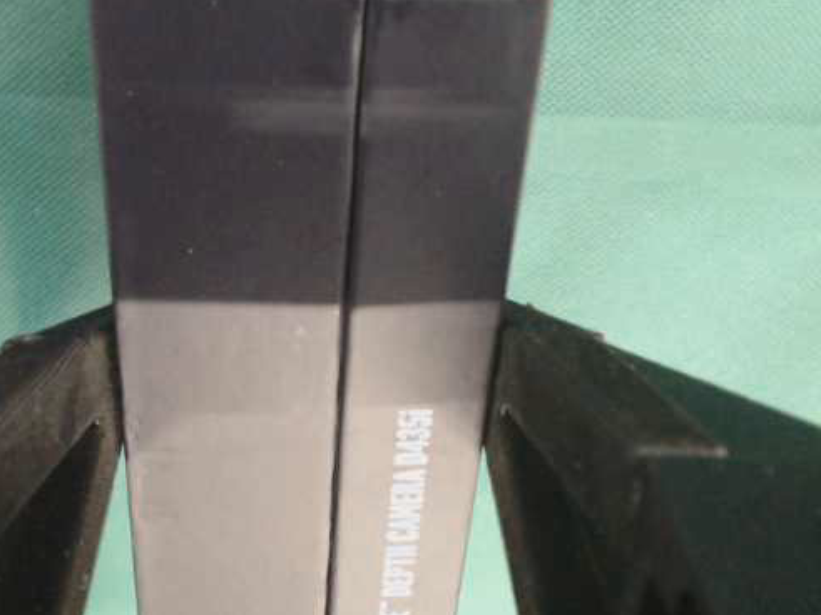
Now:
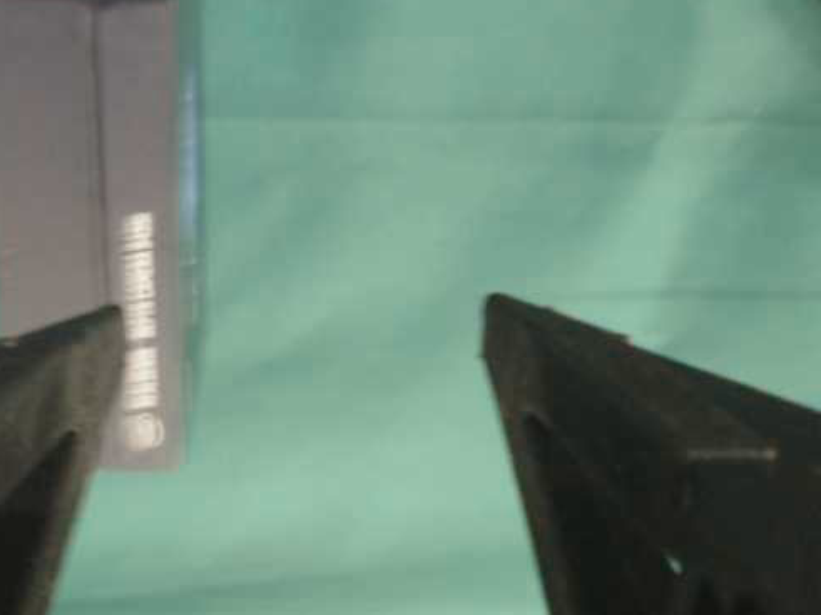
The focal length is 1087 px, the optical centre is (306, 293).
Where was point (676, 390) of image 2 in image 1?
on the gripper
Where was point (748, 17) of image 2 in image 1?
out of view
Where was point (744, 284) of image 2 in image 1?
out of view
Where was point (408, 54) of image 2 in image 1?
[758, 10]
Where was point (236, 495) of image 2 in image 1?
out of view
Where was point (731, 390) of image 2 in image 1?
on the gripper
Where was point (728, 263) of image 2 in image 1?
out of view
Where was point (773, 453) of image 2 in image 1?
on the gripper
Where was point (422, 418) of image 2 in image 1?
hidden
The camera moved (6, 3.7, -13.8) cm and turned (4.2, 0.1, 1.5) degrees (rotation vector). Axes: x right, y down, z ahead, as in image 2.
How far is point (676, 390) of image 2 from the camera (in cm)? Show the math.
Same point in image 1: it moves with the camera, so can't triangulate
Depth by eye ≈ 11.2 cm
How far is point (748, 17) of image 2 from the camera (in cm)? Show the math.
Same point in image 1: out of view, so can't triangulate
Depth by eye ≈ 37.1 cm
